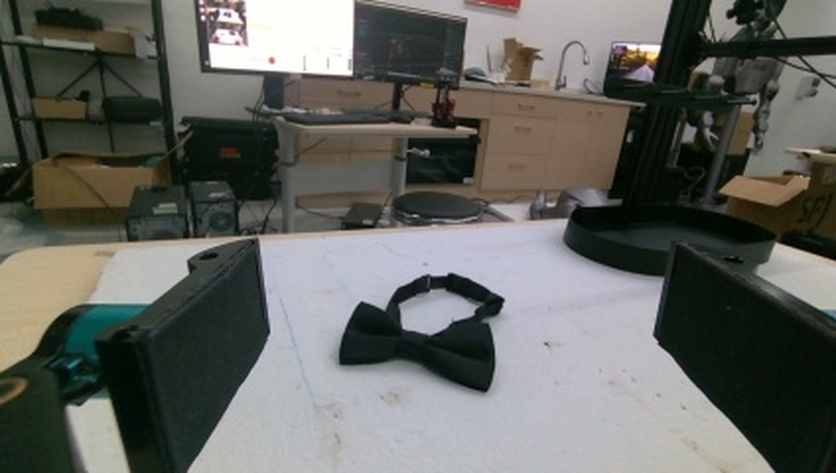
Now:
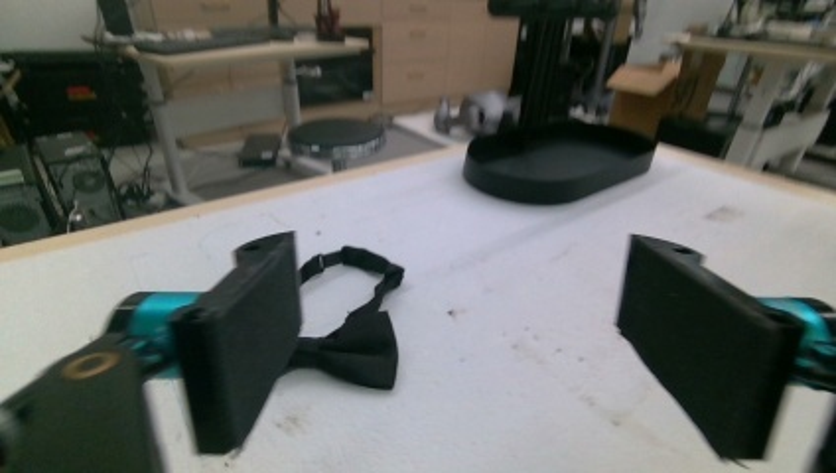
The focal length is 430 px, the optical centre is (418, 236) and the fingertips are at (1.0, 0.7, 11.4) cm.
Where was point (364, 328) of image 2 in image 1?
[466, 334]
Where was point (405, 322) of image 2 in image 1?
[501, 343]
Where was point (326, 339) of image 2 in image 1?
[431, 337]
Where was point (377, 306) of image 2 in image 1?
[479, 321]
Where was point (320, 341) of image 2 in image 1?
[426, 337]
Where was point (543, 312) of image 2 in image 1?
[642, 360]
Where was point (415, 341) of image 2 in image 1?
[510, 360]
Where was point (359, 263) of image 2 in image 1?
[462, 290]
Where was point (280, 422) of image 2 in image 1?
[384, 396]
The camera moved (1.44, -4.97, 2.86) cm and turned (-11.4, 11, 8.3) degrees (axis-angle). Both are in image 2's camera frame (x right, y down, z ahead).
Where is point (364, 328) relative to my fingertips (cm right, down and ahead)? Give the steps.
Same point in image 1: (466, 334)
Lens distortion: small
With the camera's turn undone = (466, 334) rotated by (11.4, -11, -8.3) degrees = (390, 245)
Parallax in y = 245 - 328 = -83 px
Pixels from centre = 245 - 236 = 9 px
Depth = (focal length * move down - pixels from centre * move ahead) / parallax = (430 * (-4.97) - 9 * 2.86) / (-83) = (-2137.1 - 25.74) / (-83) = -2162.84 / (-83) = 26.1 cm
Right of the camera = (x - centre x) * depth / focal length = (364 - 418) * 26.1 / 430 = -3.3 cm
Down from the camera = (y - centre y) * depth / focal length = (328 - 236) * 26.1 / 430 = 5.6 cm
From the fingertips = (right, down, depth) - fingertips = (-3.3, 5.6, 26.1) - (1.0, 0.7, 11.4) = (-4.3, 4.9, 14.7) cm
Would closing now pinch that exact spot? no
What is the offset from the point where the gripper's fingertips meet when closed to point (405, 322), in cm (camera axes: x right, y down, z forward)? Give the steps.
Same point in image 1: (501, 343)
Lens distortion: small
With the camera's turn undone = (501, 343) rotated by (11.4, -11, -8.3) degrees = (424, 248)
Parallax in y = 248 - 322 = -74 px
Pixels from centre = 248 - 236 = 12 px
Depth = (focal length * move down - pixels from centre * move ahead) / parallax = (430 * (-4.97) - 12 * 2.86) / (-74) = (-2137.1 - 34.32) / (-74) = -2171.42 / (-74) = 29.3 cm
Right of the camera = (x - centre x) * depth / focal length = (405 - 418) * 29.3 / 430 = -0.9 cm
Down from the camera = (y - centre y) * depth / focal length = (322 - 236) * 29.3 / 430 = 5.9 cm
From the fingertips = (right, down, depth) - fingertips = (-0.9, 5.9, 29.3) - (1.0, 0.7, 11.4) = (-1.9, 5.2, 17.9) cm
Would closing now pinch that exact spot? no
